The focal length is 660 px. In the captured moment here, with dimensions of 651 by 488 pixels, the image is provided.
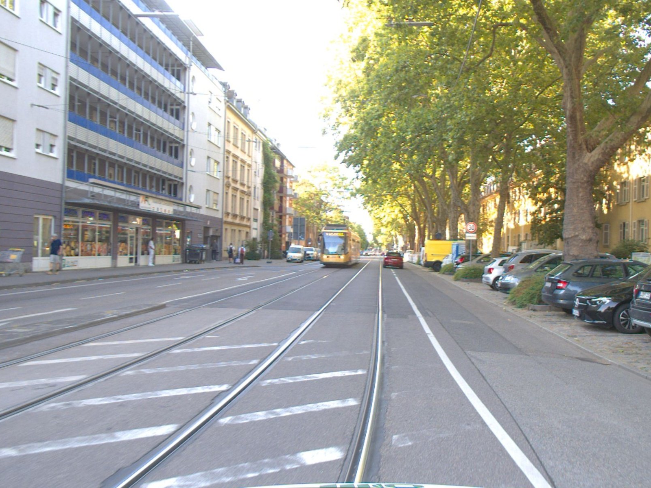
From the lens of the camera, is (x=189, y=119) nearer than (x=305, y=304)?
No

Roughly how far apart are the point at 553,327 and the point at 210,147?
1830 inches

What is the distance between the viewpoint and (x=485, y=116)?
3007 cm

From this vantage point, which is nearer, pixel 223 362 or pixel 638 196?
pixel 223 362

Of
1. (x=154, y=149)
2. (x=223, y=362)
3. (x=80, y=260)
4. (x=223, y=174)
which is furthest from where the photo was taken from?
(x=223, y=174)

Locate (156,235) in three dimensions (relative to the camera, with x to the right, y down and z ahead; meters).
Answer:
(-11.36, -0.53, 44.40)

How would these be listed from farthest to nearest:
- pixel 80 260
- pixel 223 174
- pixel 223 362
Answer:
pixel 223 174 → pixel 80 260 → pixel 223 362

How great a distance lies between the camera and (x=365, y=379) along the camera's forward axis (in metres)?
7.88

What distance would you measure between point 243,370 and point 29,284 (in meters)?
19.3

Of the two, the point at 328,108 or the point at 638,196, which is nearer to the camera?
the point at 638,196

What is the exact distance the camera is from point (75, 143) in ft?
108

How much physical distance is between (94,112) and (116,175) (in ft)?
15.0

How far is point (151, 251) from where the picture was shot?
4268 centimetres

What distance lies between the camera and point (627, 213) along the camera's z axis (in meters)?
47.6

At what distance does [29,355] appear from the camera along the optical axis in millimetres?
9156

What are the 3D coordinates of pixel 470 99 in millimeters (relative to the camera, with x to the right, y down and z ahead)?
(5681, -5418, 25693)

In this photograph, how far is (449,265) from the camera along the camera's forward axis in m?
46.1

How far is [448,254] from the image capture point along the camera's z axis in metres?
51.5

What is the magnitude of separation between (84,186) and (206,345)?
76.8 ft

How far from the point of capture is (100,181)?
3552 cm

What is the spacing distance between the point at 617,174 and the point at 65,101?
1545 inches

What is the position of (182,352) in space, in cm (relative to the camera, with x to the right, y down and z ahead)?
(-208, 150, 957)

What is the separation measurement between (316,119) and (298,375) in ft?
205
